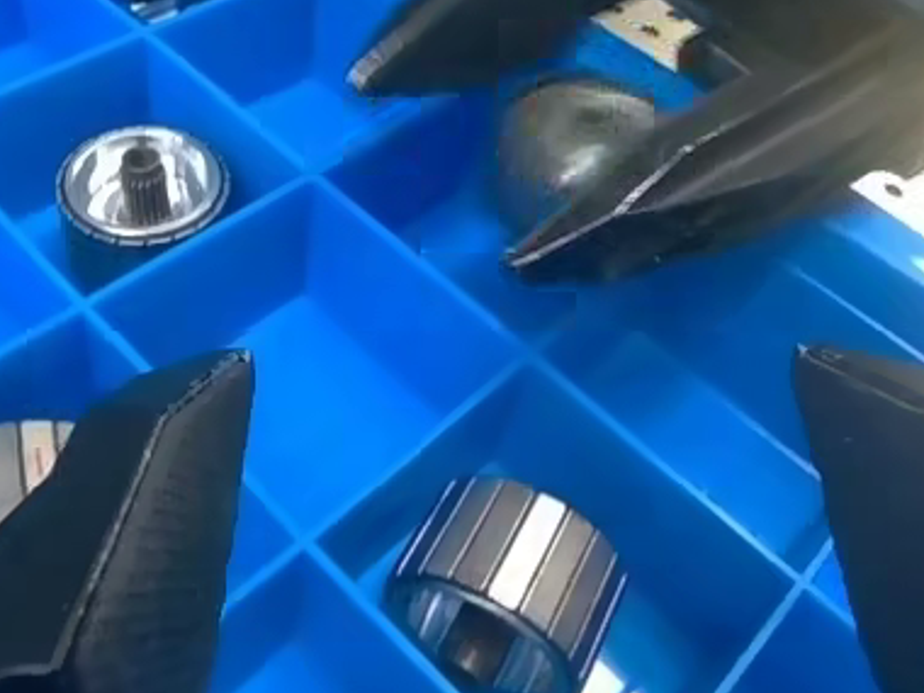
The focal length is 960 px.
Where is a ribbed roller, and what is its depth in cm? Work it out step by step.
Position in the image: (504, 584)
Opposite edges: (413, 542), (604, 638)
Span in the image = √((604 - 413)² + (638 - 542)²) = 214 px
Actual span ≈ 3.4 cm
Distance from the camera = focal length × actual span / span in the image = 960 × 3.4 / 214 = 15.3 cm
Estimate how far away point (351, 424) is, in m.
0.191
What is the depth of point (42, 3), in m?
0.232
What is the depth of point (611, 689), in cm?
16.6
